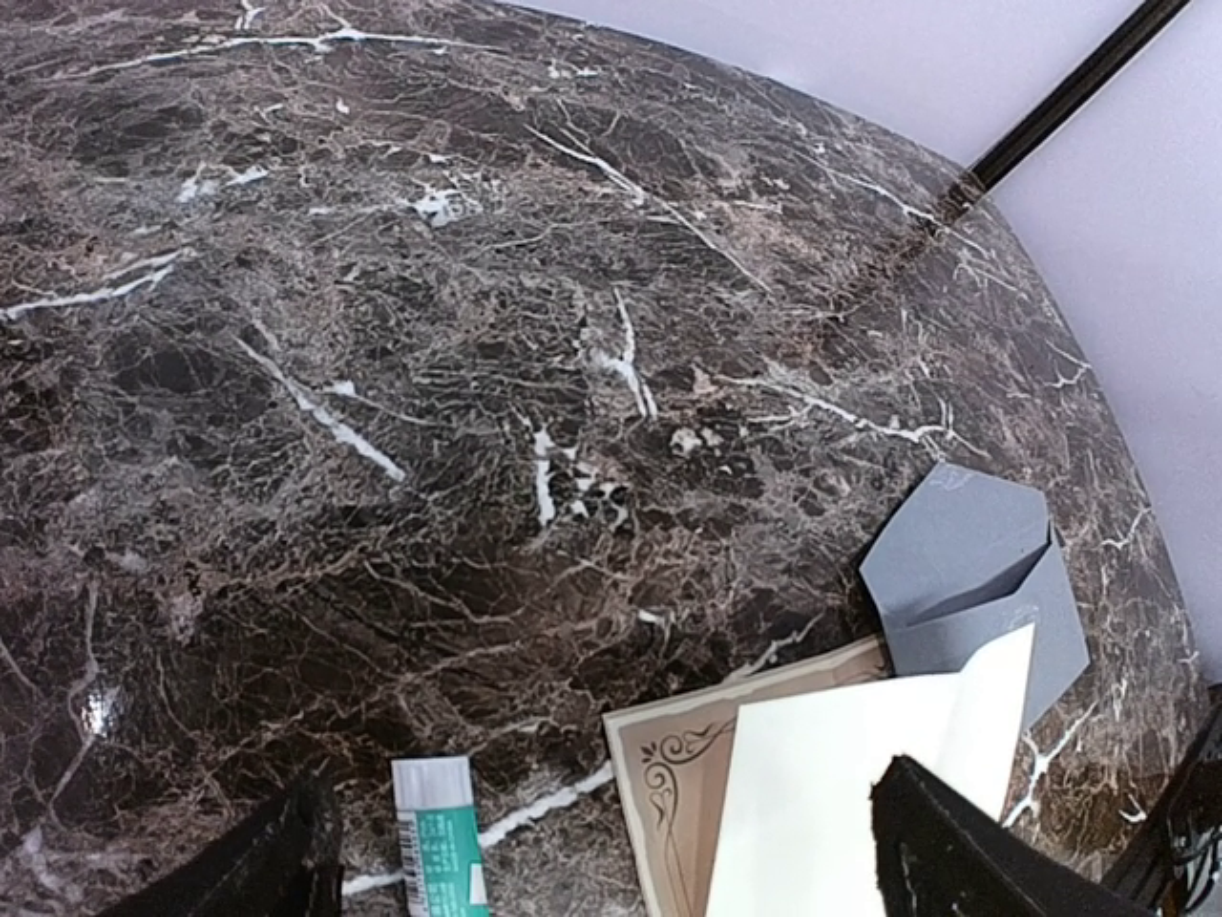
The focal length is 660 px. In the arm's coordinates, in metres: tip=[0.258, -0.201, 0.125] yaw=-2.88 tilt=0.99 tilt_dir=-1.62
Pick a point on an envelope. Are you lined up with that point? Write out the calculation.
Envelope: pixel (965, 568)
Spot straight below the gripper: (469, 799)
Gap right in the image ~ 0.273 m
Gap up in the image ~ 0.108 m
Image right, in the arm's axes = (cos(yaw), sin(yaw)) = (cos(-2.88), sin(-2.88)) = (-0.966, -0.259)
Image up, in the arm's axes = (-sin(yaw), cos(yaw)) = (0.259, -0.966)
Move = gap right * image right + gap up * image up = 0.273 * (-0.966, -0.259) + 0.108 * (0.259, -0.966) = (-0.236, -0.175) m
New position = tip + move = (0.258, -0.201) + (-0.236, -0.175) = (0.022, -0.376) m
Length of the move = sqrt((-0.236)**2 + (-0.175)**2) = 0.294 m
Lined up (within 0.02 m)? 0.294 >= 0.02, so no
